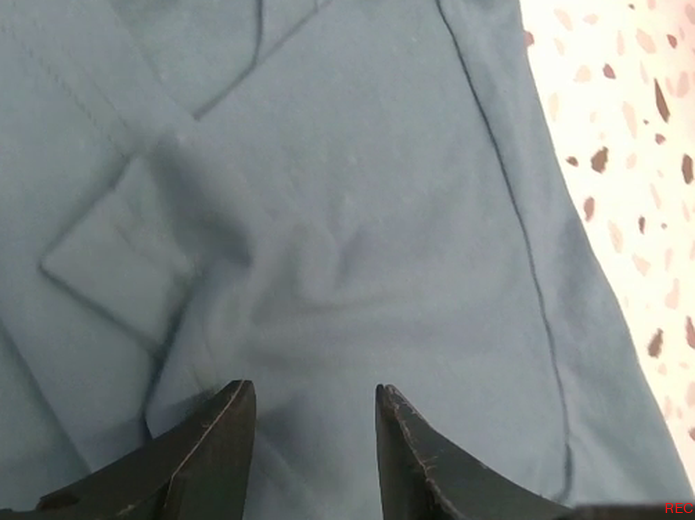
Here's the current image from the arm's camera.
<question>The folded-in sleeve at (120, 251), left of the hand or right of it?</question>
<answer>Left</answer>
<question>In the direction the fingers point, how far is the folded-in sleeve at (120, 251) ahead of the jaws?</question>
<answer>2.9 cm</answer>
